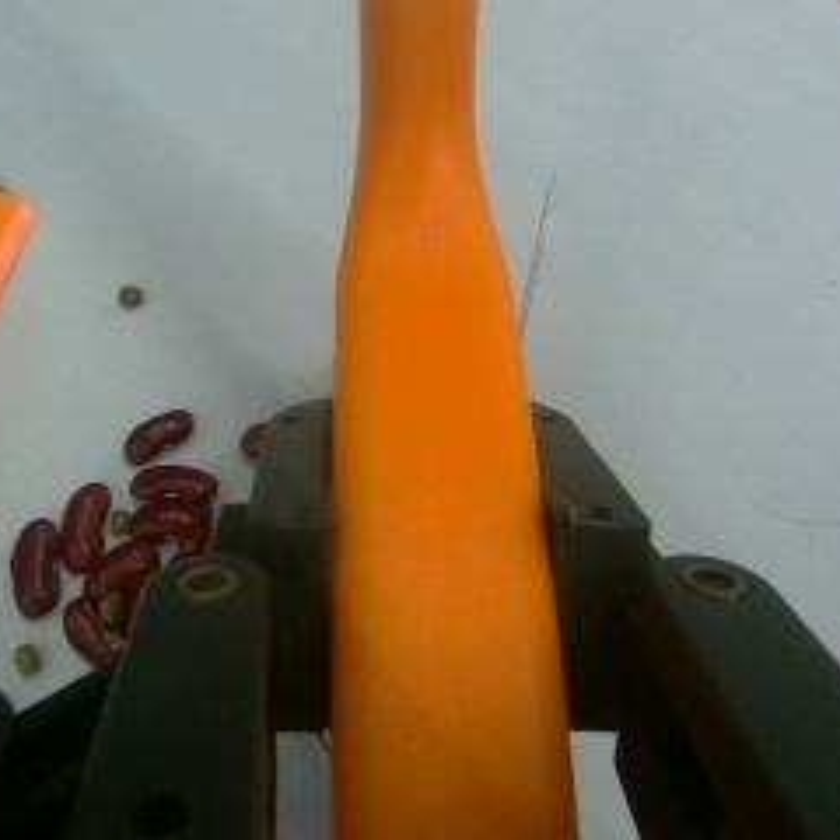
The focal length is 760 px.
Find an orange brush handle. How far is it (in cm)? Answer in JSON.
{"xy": [446, 677], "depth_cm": 7.2}
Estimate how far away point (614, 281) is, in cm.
17.9
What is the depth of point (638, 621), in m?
0.073
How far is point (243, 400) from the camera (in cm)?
15.8
